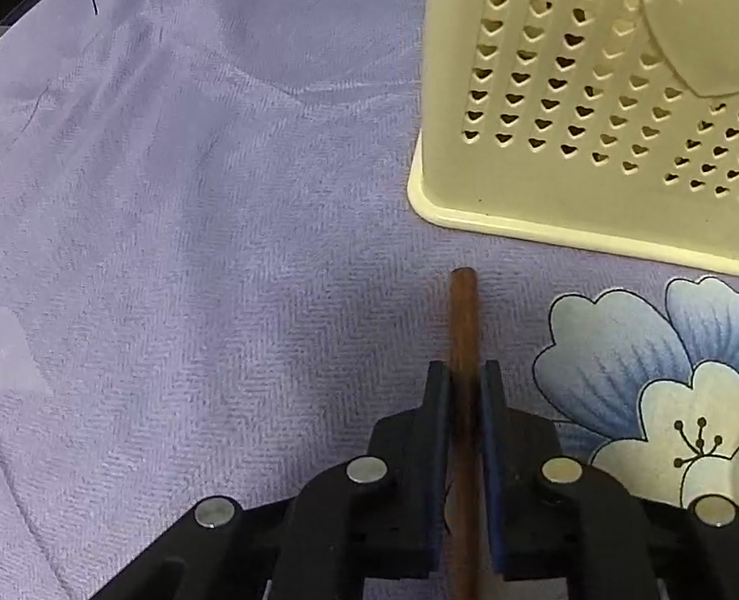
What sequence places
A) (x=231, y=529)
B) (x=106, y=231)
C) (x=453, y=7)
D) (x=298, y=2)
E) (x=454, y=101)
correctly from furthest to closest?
(x=298, y=2)
(x=106, y=231)
(x=454, y=101)
(x=453, y=7)
(x=231, y=529)

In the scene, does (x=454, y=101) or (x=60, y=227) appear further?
(x=60, y=227)

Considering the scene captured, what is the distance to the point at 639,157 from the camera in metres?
0.111

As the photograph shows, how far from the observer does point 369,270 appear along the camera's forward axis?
0.486 feet

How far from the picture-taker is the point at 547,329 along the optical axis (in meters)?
0.137

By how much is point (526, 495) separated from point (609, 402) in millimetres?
68

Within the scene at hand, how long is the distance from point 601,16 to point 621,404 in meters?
0.102

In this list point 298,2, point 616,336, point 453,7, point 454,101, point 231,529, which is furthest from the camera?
point 298,2

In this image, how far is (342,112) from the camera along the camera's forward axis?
17.8 centimetres

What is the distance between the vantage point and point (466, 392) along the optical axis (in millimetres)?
124

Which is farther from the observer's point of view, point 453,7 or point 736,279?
point 736,279

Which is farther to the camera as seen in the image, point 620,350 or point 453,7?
point 620,350

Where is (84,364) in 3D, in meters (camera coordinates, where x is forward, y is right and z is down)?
(0.137, -0.091, 0.022)

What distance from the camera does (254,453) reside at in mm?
126

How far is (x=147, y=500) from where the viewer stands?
4.70 inches

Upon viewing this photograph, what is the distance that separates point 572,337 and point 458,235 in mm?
48

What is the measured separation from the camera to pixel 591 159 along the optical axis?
11.8 centimetres

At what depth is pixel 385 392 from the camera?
0.432ft

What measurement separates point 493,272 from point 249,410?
8.2cm

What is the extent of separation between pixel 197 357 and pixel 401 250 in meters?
0.069

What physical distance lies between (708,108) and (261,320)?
5.19 inches

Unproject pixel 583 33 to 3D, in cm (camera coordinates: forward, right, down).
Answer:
(8.4, 4.2, -5.5)

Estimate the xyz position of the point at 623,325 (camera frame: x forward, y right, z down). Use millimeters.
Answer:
(135, 76, 9)
